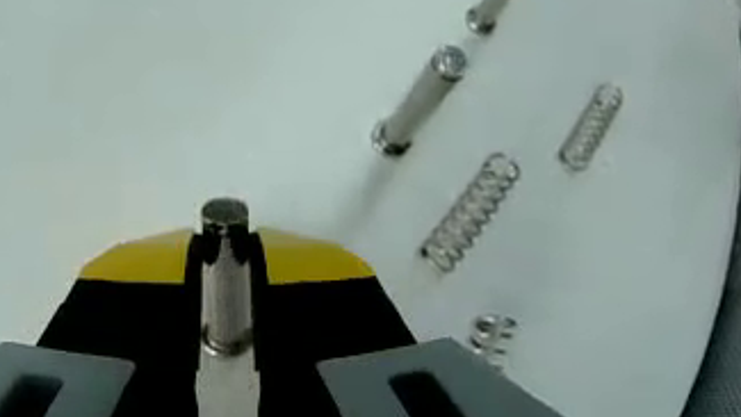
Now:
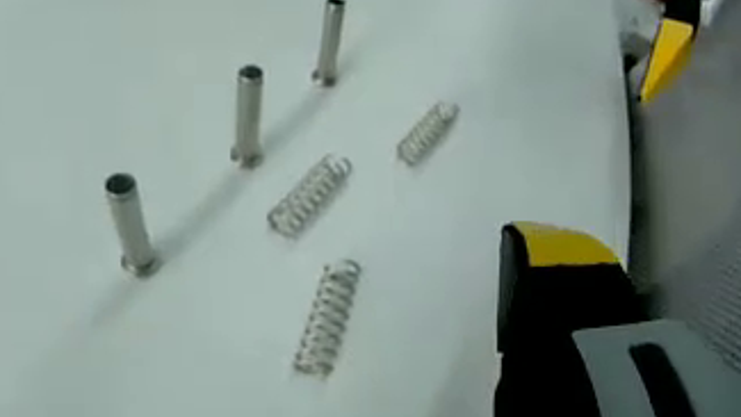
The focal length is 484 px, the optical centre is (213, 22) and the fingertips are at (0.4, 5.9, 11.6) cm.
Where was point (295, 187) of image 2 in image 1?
[457, 203]
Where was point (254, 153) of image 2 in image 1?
[407, 142]
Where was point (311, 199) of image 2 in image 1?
[475, 221]
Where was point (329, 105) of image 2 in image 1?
[484, 63]
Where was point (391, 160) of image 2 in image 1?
[551, 160]
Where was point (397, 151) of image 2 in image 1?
[560, 151]
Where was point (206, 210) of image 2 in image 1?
[345, 218]
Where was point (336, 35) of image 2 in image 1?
out of view
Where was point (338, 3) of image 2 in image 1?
out of view
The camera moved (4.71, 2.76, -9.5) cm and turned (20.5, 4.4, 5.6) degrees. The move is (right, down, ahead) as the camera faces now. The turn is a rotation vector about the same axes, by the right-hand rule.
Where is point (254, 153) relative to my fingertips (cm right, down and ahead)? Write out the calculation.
Match in image 1: (407, 142)
Lens distortion: significant, but it mostly cancels in the depth
With the camera's turn undone = (407, 142) rotated by (-20.5, -4.4, -5.6) degrees = (414, 323)
Parallax in y = 323 - 153 = 170 px
Pixels from centre = 323 - 22 = 301 px
Depth = (focal length * move down - pixels from centre * move ahead) / parallax = (484 * 2.76 - 301 * (-9.5)) / 170 = (1335.84 - (-2859.5)) / 170 = 4195.34 / 170 = 24.7 cm
Right of the camera: about 2.2 cm
Down from the camera: about 6.9 cm
Offset = (right, down, depth) - fingertips = (2.2, 6.9, 24.7) - (0.4, 5.9, 11.6) = (1.8, 1.0, 13.1) cm
Would the fingertips close on that exact spot? no
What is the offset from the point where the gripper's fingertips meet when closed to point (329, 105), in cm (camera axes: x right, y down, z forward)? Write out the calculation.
Match in image 1: (484, 63)
Lens distortion: too large to triangulate
Depth by eye: about 28.6 cm
Right of the camera: about 7.1 cm
Down from the camera: about 5.1 cm
Offset = (right, down, depth) - fingertips = (7.1, 5.1, 28.6) - (0.4, 5.9, 11.6) = (6.7, -0.8, 17.0) cm
Would the fingertips close on that exact spot? no
